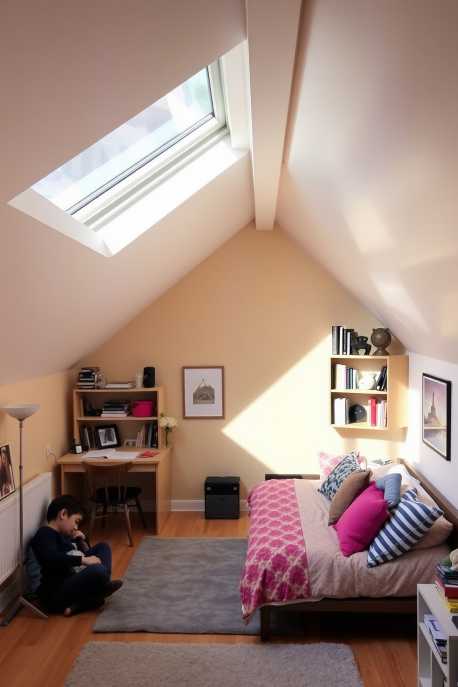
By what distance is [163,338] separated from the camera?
5.92 m

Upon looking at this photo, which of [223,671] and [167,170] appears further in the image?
[167,170]

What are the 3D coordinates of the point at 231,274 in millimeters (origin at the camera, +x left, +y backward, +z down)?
(-22, -5902, -721)

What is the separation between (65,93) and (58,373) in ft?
12.3

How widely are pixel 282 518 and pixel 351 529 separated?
71 centimetres

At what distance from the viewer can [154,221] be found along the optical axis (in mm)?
3783

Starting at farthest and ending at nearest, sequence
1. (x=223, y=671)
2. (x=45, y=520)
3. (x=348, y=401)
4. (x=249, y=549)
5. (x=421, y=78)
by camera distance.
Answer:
(x=348, y=401) > (x=45, y=520) > (x=249, y=549) > (x=223, y=671) > (x=421, y=78)

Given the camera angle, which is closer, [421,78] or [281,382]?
[421,78]

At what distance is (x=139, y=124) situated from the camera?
3320 mm

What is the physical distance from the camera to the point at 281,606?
3.44 m

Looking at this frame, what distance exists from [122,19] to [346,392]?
14.1 ft

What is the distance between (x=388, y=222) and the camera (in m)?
2.79

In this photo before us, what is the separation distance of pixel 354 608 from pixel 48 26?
337 centimetres

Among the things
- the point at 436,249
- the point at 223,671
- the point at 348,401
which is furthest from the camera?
the point at 348,401

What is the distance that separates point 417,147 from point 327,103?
65 cm

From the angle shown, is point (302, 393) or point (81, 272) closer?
point (81, 272)

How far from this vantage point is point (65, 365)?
536cm

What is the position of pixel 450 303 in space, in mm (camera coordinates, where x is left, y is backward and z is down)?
(-1152, -2914, -210)

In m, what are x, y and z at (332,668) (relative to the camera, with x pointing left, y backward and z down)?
(-0.58, -3.12, 1.81)

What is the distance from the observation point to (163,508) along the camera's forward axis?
5.54 metres

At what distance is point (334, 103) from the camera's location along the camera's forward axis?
2354 millimetres

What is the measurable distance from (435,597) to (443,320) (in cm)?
151

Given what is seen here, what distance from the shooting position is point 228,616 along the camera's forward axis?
3.70 meters
